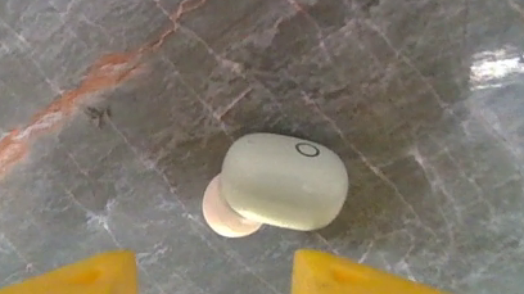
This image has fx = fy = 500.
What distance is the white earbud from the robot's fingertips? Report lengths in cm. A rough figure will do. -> It's 2 centimetres.
